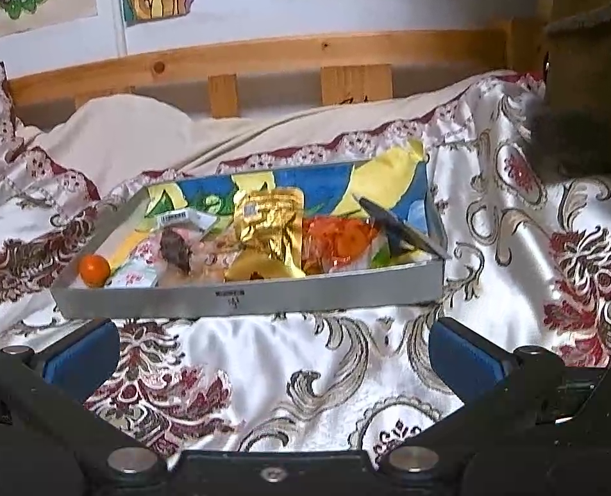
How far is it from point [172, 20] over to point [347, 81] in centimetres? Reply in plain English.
The 3D distance between point [172, 20] and point [347, 81] comes to 33.6 centimetres.

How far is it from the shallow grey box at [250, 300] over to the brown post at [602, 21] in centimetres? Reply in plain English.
The 3D distance between the shallow grey box at [250, 300] and the brown post at [602, 21] comes to 38.5 centimetres.

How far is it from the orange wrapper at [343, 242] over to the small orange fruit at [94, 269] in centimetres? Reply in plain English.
The 3D distance between the orange wrapper at [343, 242] and the small orange fruit at [94, 269] comes to 25.1 centimetres.

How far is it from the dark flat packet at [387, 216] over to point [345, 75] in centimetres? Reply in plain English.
The 3D distance between the dark flat packet at [387, 216] and point [345, 75] comes to 45.0 centimetres.

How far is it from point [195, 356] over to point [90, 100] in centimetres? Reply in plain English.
The 3D distance between point [195, 356] and point [90, 100] comes to 56.7 centimetres.

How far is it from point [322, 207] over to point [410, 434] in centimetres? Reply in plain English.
The 3D distance between point [322, 207] and point [410, 434] comes to 32.0 centimetres.

